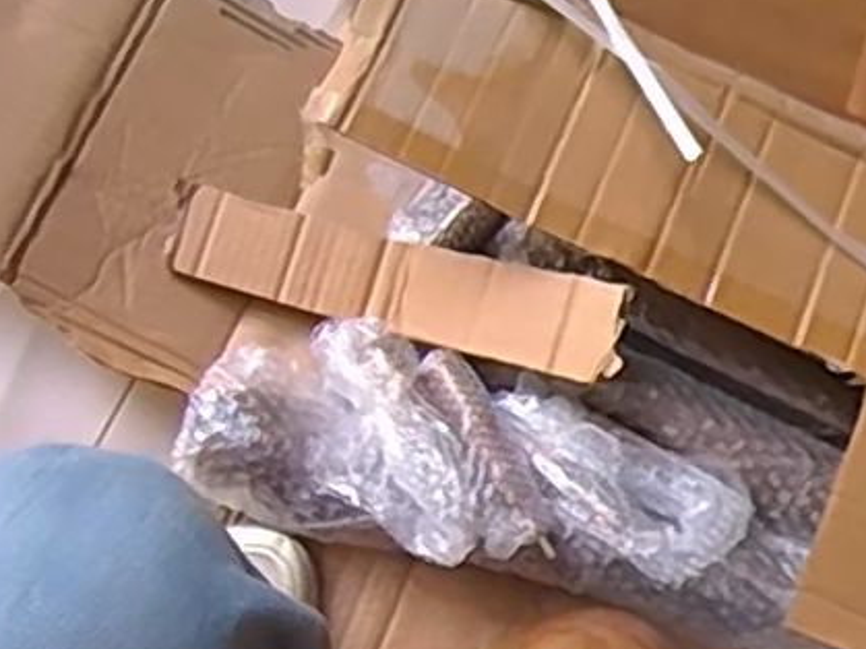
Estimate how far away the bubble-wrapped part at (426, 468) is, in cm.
70.8
